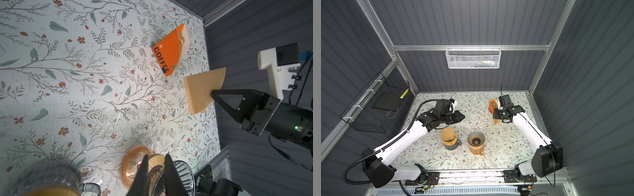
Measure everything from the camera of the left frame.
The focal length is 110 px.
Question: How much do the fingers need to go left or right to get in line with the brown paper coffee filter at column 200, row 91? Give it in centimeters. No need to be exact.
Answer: right by 12

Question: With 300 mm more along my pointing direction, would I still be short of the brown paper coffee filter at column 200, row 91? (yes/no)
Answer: No

